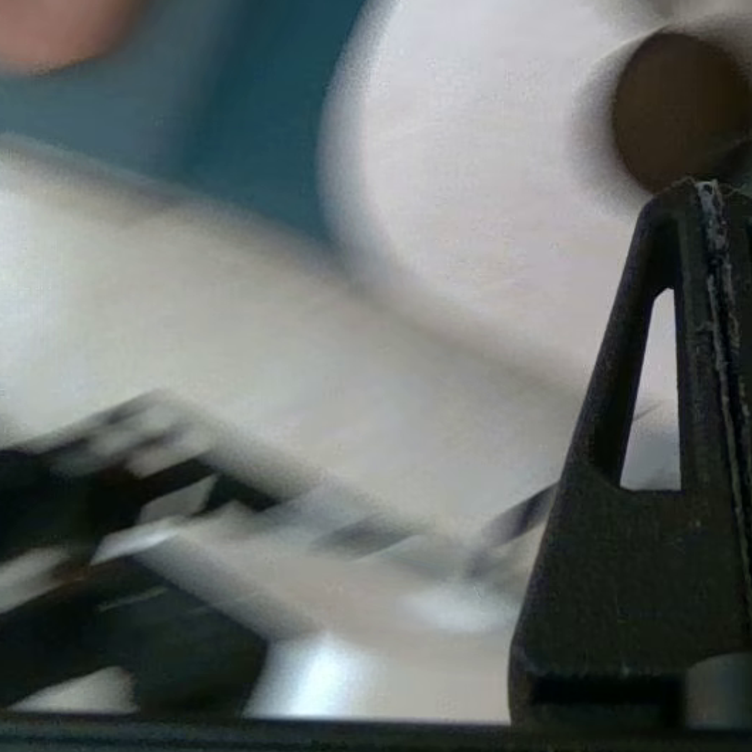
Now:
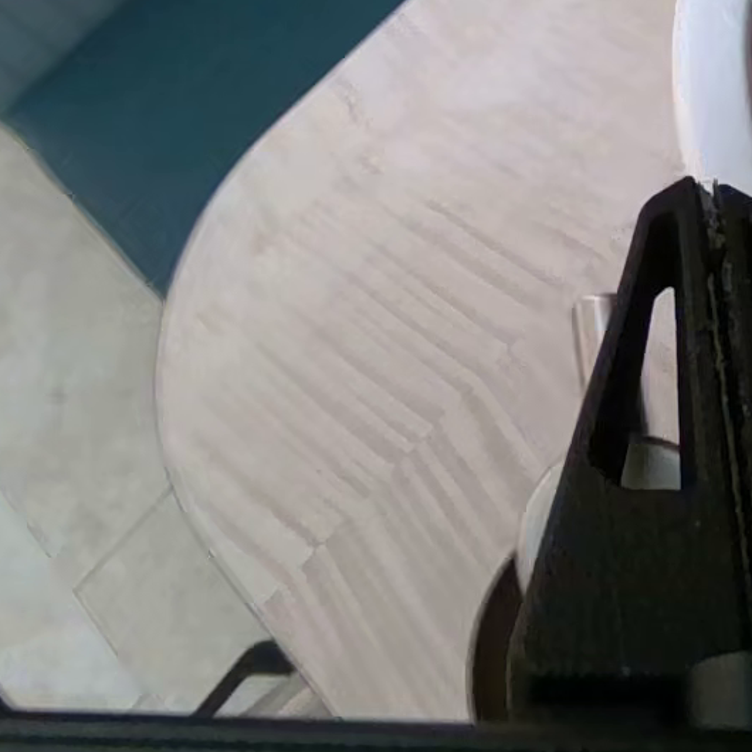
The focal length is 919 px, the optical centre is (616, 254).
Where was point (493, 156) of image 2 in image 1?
[488, 21]
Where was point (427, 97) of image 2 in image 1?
[429, 5]
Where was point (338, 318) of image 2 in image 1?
[427, 167]
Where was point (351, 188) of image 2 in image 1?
[402, 85]
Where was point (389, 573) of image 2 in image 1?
[522, 297]
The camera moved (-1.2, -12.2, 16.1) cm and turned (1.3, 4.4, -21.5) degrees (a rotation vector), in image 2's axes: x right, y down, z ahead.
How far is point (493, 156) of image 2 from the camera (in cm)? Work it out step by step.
Match in image 1: (488, 21)
Lens distortion: small
Corrected for the turn = (488, 21) rotated by (-1.3, -4.4, 21.5) degrees = (509, -3)
Parallax in y = -3 − 156 = -159 px
Pixels from centre = -3 − 254 = -257 px
Depth = (focal length × move down − pixels from centre × move ahead) ÷ parallax = (919 × (-12.2) − (-257) × 16.1) ÷ (-159) = (-11211.8 − (-4137.7)) ÷ (-159) = -7074.1 ÷ (-159) = 44.5 cm
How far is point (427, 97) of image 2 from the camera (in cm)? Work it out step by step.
Match in image 1: (429, 5)
Lens distortion: small
Corrected for the turn = (429, 5) rotated by (-1.3, -4.4, 21.5) degrees = (460, -41)
Parallax in y = -41 − 97 = -138 px
Pixels from centre = -41 − 254 = -295 px
Depth = (focal length × move down − pixels from centre × move ahead) ÷ parallax = (919 × (-12.2) − (-295) × 16.1) ÷ (-138) = (-11211.8 − (-4749.5)) ÷ (-138) = -6462.3 ÷ (-138) = 46.8 cm
